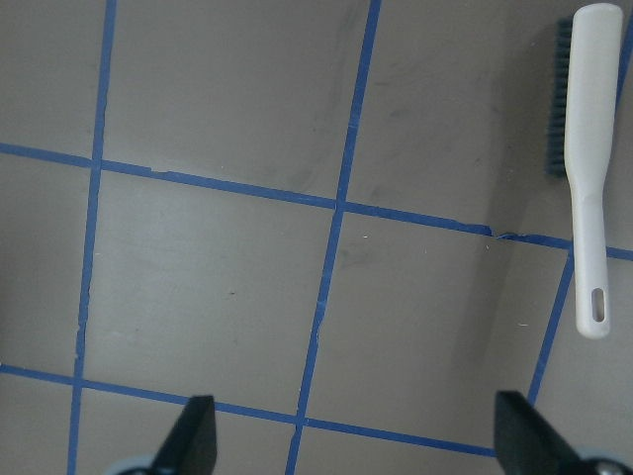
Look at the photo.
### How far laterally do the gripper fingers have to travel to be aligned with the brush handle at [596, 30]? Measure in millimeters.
213 mm right, more or less.

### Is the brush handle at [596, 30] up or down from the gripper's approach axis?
Move the gripper up.

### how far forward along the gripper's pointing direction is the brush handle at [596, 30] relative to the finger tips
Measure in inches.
9.0 in along the approach axis.

